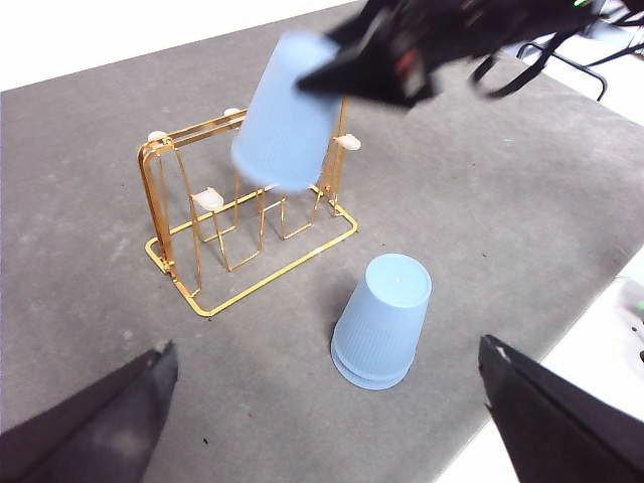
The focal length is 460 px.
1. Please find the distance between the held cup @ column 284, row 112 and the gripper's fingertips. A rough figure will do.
22 centimeters
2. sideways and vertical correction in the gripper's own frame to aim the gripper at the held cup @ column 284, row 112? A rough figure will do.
left: 3 centimeters, then up: 4 centimeters
